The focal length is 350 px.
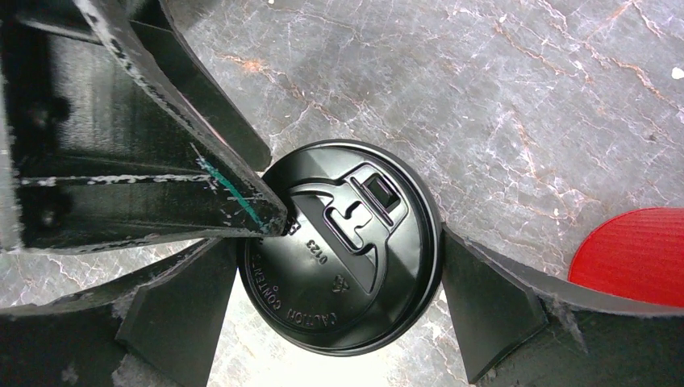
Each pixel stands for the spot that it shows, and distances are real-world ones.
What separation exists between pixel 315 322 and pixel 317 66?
20.1 centimetres

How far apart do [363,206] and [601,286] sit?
0.15 m

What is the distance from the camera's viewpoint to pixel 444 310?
240 mm

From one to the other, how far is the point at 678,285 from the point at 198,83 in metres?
0.22

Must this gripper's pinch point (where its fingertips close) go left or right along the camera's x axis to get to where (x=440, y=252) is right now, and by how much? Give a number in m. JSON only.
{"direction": "right", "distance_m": 0.039}

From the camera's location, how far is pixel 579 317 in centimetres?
6.1

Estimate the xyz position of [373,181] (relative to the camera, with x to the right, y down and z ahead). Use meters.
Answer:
(0.013, -0.005, 0.134)

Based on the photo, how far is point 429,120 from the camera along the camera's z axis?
250mm

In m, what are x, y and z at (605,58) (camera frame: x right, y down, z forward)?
(0.174, -0.090, 0.227)

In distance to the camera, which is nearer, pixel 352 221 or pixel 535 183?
pixel 352 221

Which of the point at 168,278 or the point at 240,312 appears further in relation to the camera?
the point at 240,312

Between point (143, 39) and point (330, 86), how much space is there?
5.63 inches

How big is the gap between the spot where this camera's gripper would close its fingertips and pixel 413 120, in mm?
136

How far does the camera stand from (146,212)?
113 mm

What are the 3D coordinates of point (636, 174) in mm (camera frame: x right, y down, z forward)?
(188, -13, 219)

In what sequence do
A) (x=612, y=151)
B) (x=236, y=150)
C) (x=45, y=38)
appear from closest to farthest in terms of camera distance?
1. (x=45, y=38)
2. (x=236, y=150)
3. (x=612, y=151)

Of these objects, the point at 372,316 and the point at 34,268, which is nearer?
the point at 372,316

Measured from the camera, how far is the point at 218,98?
17.1 cm

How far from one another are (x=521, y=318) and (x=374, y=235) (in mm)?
61

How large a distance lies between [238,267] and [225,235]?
1.09 inches

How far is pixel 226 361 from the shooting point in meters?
0.27

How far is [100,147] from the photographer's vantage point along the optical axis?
0.328 feet

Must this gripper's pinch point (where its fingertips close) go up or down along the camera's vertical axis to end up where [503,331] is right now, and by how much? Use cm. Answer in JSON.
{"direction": "down", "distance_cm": 1.9}

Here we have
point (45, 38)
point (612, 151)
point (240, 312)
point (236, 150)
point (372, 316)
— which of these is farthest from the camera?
point (240, 312)

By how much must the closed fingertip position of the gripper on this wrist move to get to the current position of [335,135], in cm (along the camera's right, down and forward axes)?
(-0.2, -6.1, 11.5)

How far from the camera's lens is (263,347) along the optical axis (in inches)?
10.52

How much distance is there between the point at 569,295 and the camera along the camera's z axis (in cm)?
7.5
